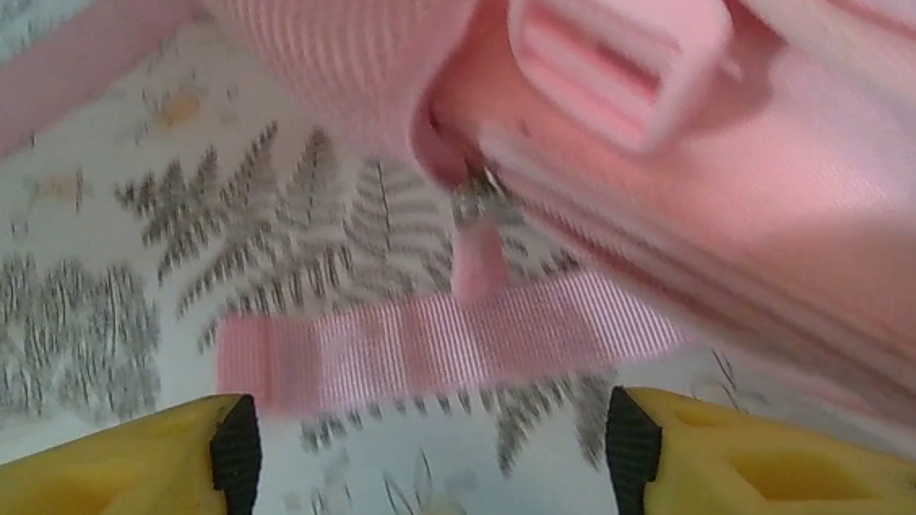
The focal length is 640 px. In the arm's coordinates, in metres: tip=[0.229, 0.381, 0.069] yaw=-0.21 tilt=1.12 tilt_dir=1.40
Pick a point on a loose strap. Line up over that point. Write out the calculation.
Loose strap: pixel (437, 343)
Going straight down, the gripper lands at: (457, 504)
Gap right in the picture ≈ -0.003 m
Gap up in the picture ≈ 0.037 m
Picture right, in the arm's axes = (cos(yaw), sin(yaw)) = (cos(-0.21), sin(-0.21)) = (0.978, -0.208)
Picture up, in the arm's axes = (-sin(yaw), cos(yaw)) = (0.208, 0.978)
Move = gap right * picture right + gap up * picture up = -0.003 * (0.978, -0.208) + 0.037 * (0.208, 0.978) = (0.005, 0.037) m
Goal = tip + move = (0.229, 0.381) + (0.005, 0.037) = (0.234, 0.418) m
Length of the move = sqrt(0.005^2 + 0.037^2) = 0.037 m
Lined up before moving (within 0.02 m)? 0.037 >= 0.02, so no
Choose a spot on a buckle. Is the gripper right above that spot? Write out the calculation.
Buckle: pixel (616, 49)
Going straight down, the gripper lands at: (457, 504)
Gap right in the picture ≈ 0.032 m
Gap up in the picture ≈ 0.043 m
Picture right, in the arm's axes = (cos(yaw), sin(yaw)) = (cos(-0.21), sin(-0.21)) = (0.978, -0.208)
Picture up, in the arm's axes = (-sin(yaw), cos(yaw)) = (0.208, 0.978)
Move = gap right * picture right + gap up * picture up = 0.032 * (0.978, -0.208) + 0.043 * (0.208, 0.978) = (0.040, 0.035) m
Goal = tip + move = (0.229, 0.381) + (0.040, 0.035) = (0.269, 0.416) m
Length of the move = sqrt(0.040^2 + 0.035^2) = 0.053 m
Lined up (within 0.02 m)? 0.053 >= 0.02, so no
